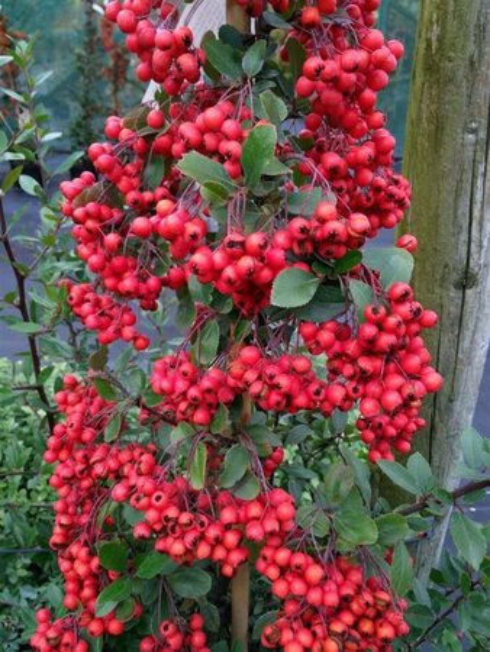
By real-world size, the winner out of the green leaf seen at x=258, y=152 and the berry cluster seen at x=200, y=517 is the berry cluster.
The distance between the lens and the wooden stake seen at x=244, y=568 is 54 cm.
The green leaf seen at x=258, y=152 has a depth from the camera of 42 cm.
